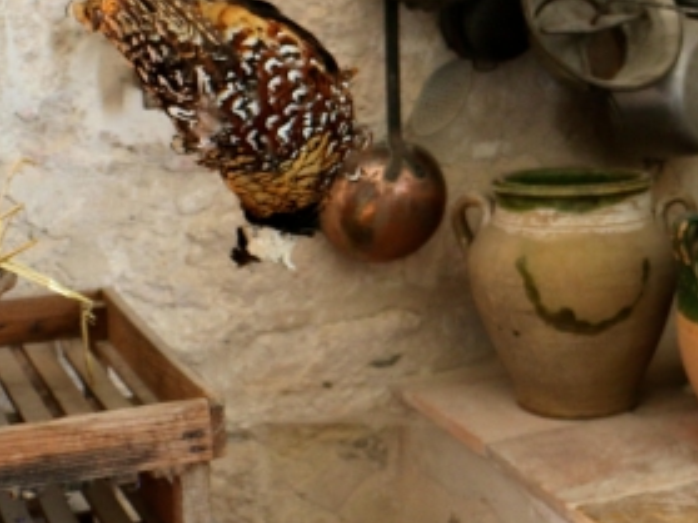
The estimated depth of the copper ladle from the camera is 2.07 metres.
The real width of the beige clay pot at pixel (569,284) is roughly 0.27 metres.
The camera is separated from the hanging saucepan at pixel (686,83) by 2.12 metres.
